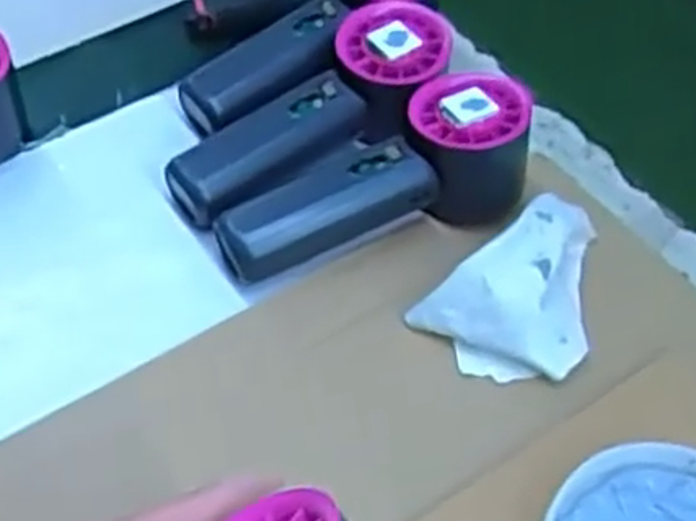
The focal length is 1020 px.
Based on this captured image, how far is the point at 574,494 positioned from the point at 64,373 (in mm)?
220

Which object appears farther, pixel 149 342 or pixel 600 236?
pixel 600 236

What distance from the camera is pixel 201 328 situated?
0.455m

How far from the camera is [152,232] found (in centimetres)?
49.0

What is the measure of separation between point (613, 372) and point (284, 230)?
0.527 ft

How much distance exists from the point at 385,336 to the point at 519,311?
0.200ft

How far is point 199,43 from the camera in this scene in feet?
1.864

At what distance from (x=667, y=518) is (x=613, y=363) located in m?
0.076

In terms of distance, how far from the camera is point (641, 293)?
0.493 metres

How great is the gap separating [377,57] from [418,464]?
20.5cm

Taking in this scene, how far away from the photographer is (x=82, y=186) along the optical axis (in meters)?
0.507

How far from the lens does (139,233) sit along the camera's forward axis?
1.604ft

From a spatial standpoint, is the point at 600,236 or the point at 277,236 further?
the point at 600,236

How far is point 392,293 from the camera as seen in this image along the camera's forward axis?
479 mm

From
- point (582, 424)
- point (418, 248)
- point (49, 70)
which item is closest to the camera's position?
point (582, 424)

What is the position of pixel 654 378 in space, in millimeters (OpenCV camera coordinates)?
(135, 52, 457)

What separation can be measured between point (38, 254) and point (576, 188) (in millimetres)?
275

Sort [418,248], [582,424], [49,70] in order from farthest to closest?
[49,70], [418,248], [582,424]

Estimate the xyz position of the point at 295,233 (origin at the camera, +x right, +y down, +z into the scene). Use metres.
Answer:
(-0.024, -0.012, 0.468)

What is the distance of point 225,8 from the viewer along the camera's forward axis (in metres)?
0.587

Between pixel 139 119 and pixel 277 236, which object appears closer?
pixel 277 236

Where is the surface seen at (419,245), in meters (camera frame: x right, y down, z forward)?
(0.035, -0.008, 0.500)

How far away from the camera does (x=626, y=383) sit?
454 millimetres
